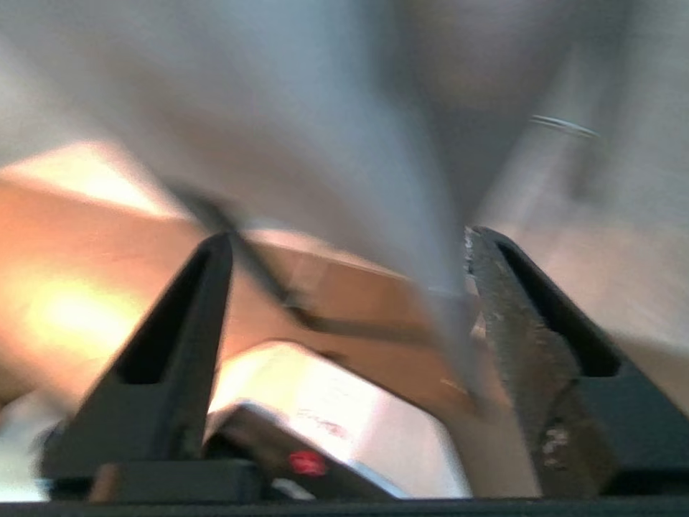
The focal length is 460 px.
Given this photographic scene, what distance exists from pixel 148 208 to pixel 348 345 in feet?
2.25

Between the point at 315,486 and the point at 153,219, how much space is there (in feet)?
2.85

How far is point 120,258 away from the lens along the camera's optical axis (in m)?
1.16

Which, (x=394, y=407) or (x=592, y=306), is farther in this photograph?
(x=592, y=306)

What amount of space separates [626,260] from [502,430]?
1.137ft

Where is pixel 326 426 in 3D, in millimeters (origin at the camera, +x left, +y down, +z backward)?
(22, 202, -559)

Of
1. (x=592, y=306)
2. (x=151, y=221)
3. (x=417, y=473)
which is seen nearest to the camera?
(x=417, y=473)

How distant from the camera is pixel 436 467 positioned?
528mm

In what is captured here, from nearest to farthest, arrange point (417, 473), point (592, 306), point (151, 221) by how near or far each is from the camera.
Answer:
point (417, 473) < point (592, 306) < point (151, 221)

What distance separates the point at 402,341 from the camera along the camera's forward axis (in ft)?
2.77

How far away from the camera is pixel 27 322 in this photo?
1.18 m

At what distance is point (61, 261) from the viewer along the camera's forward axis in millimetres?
1228

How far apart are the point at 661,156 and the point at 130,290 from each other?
113.1 cm

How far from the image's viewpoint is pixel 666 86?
89.5 cm

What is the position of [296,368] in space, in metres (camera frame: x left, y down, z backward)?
(0.062, 0.144, -0.606)

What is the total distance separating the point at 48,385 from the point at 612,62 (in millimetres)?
1259

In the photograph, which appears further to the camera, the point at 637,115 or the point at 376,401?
the point at 637,115

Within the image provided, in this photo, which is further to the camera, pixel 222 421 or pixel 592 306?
pixel 592 306

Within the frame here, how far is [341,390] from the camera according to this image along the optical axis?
57.6 centimetres

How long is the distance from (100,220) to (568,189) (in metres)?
1.14

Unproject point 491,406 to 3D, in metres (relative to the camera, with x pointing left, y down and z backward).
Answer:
(-0.237, 0.239, -0.766)

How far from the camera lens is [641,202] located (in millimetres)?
821

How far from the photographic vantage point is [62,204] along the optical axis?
1332 millimetres
